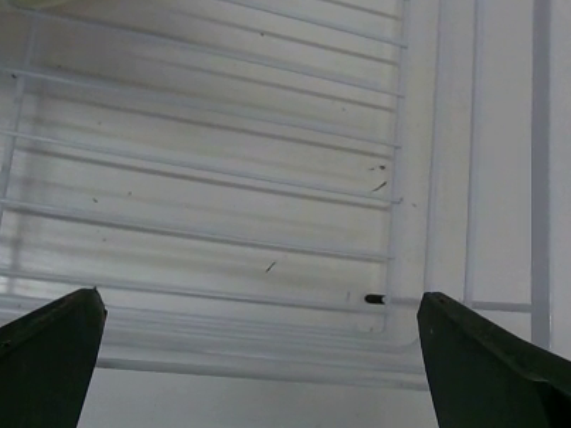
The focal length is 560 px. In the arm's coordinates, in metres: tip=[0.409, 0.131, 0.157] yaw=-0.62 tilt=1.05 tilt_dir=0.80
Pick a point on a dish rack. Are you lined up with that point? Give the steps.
Dish rack: pixel (231, 141)
Going straight down, the gripper lands at: (201, 313)
Error right in the picture ≈ 0.014 m
Error up in the picture ≈ 0.092 m
Picture right, in the arm's axes = (cos(yaw), sin(yaw)) = (cos(-0.62), sin(-0.62)) = (0.814, -0.581)
Picture up, in the arm's axes = (-sin(yaw), cos(yaw)) = (0.581, 0.814)
Move = error right × picture right + error up × picture up = 0.014 × (0.814, -0.581) + 0.092 × (0.581, 0.814) = (0.065, 0.067) m
New position = tip + move = (0.409, 0.131) + (0.065, 0.067) = (0.474, 0.198) m
Distance to move = √(0.065² + 0.067²) = 0.093 m
Lined up (within 0.02 m)? 0.093 ≥ 0.02, so no
